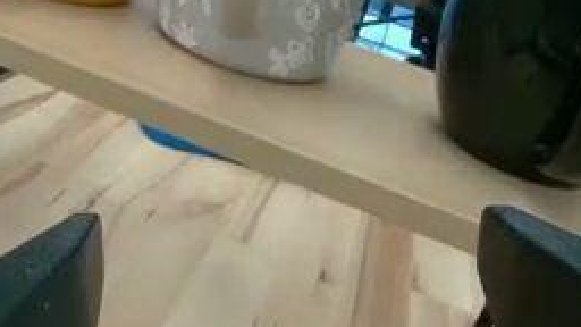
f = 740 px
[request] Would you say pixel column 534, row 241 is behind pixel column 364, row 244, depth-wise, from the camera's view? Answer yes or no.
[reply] no
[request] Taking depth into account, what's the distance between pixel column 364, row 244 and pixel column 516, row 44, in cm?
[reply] 27.6
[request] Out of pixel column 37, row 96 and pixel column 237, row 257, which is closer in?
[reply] pixel column 237, row 257
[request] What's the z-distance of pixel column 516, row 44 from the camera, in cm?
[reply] 28.9
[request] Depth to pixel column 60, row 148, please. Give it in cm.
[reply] 50.4
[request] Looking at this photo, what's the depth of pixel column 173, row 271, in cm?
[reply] 42.8
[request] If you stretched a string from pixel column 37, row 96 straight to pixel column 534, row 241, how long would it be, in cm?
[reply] 52.6
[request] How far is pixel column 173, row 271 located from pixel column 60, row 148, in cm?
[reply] 14.1
